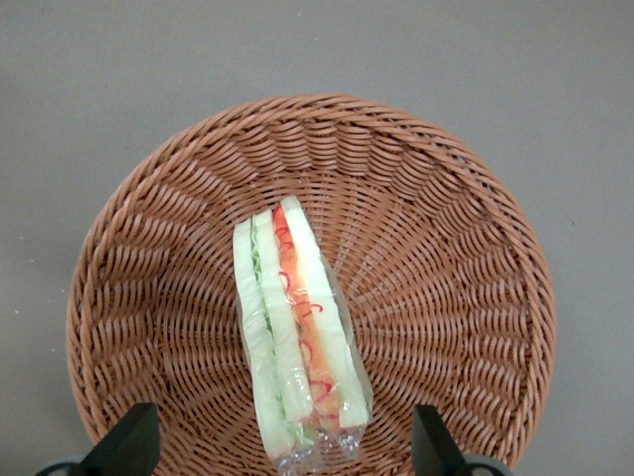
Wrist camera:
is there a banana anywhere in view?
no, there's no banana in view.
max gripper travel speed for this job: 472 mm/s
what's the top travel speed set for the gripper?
the top travel speed is set to 472 mm/s.
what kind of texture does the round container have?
it has a woven wicker texture with strands spreading out from the middle.
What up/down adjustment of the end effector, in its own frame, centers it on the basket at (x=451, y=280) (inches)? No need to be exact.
up: 1 in
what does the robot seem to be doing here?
it looks like it's either picking up a wrapped sandwich from a basket or has just put it there.
